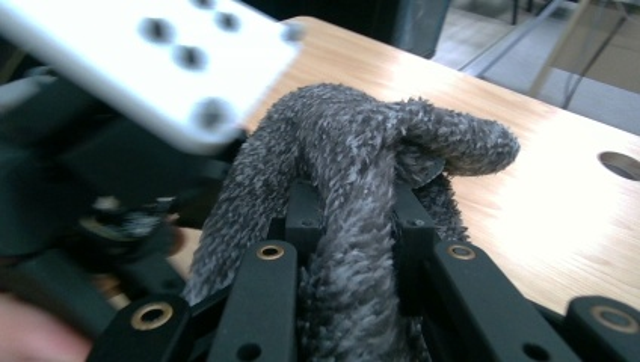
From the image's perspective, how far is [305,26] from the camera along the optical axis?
59.3 cm

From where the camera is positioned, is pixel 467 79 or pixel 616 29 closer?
pixel 467 79

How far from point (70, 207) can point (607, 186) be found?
43.4cm

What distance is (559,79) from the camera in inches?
53.40

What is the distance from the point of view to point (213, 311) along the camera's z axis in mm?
65

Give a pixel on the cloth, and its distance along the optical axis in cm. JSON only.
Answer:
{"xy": [355, 144], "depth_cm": 8.3}

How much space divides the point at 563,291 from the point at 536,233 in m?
0.06

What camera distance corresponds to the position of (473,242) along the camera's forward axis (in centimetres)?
26.7

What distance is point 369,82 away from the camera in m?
0.46

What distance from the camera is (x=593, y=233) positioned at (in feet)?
0.93

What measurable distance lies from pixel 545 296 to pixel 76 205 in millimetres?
285

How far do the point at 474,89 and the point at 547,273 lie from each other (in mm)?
294

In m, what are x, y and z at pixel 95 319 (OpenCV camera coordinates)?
(-0.057, 0.035, 0.083)

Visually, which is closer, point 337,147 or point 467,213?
point 337,147

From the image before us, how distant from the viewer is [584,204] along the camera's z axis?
0.31m

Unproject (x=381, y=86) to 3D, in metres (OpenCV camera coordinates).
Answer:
(0.086, -0.130, 0.447)

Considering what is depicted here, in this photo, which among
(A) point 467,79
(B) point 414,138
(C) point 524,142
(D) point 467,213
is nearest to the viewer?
(B) point 414,138

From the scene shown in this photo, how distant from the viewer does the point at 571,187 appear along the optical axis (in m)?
0.32
